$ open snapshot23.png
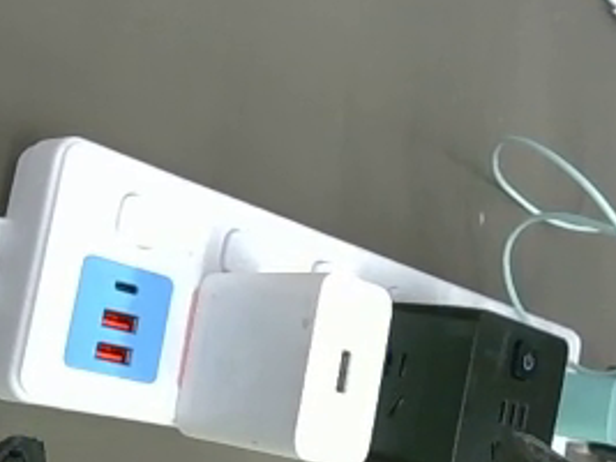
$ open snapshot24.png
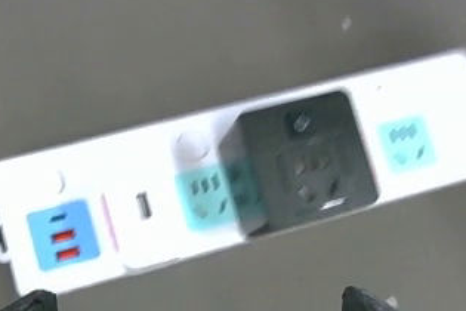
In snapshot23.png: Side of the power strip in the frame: left.
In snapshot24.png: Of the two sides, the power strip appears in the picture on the left.
